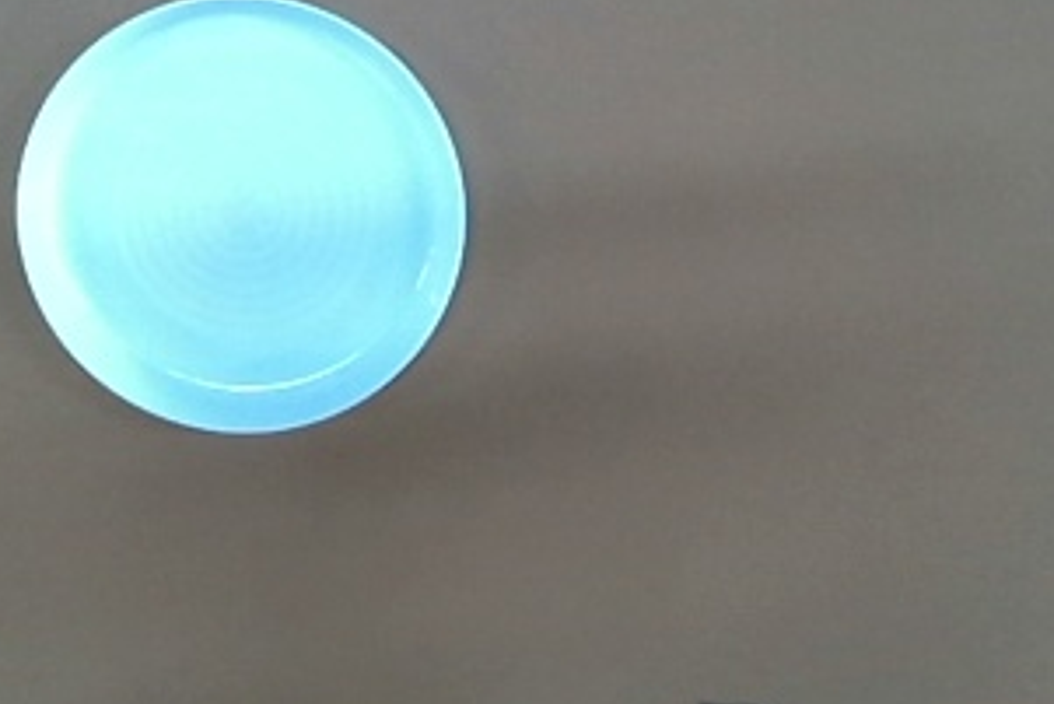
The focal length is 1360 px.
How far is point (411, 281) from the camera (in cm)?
57.6
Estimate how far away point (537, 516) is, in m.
0.61
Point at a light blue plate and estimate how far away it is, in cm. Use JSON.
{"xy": [239, 176], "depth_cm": 57.0}
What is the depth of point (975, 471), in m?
0.61
